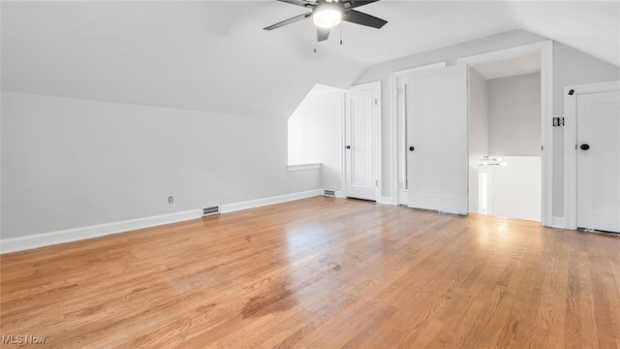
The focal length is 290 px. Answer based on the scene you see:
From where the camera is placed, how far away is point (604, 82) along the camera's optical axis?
3322 mm

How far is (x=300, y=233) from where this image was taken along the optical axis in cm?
359

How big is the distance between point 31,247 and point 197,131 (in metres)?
2.35

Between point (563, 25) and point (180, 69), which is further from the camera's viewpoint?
point (180, 69)

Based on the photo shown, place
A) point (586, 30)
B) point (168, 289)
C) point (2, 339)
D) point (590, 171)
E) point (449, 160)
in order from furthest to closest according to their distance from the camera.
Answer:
point (449, 160) → point (590, 171) → point (586, 30) → point (168, 289) → point (2, 339)

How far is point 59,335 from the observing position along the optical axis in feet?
5.35

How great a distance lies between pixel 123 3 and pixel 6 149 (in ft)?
6.48

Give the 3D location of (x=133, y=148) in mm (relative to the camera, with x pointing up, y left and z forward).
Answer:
(341, 2347, 3887)

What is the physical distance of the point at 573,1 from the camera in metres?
2.33

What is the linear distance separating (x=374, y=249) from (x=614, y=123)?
3.11 meters

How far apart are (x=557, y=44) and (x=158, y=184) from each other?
5.47 m

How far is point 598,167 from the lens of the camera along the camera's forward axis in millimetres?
3408

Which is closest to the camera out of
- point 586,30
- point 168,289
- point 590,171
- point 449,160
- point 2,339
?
point 2,339

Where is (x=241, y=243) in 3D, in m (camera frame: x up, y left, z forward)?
(-0.76, 0.75, 3.21)

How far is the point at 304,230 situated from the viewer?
3.72 m

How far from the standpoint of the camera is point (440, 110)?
452cm

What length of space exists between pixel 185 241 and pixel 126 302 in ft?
4.41

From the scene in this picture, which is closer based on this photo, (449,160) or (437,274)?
(437,274)

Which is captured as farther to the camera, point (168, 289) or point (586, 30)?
point (586, 30)

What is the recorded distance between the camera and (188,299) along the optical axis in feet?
6.63

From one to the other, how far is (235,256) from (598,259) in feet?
10.8

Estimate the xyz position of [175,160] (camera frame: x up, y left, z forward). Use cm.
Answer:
(21, 197, 429)

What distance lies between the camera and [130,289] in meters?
2.19
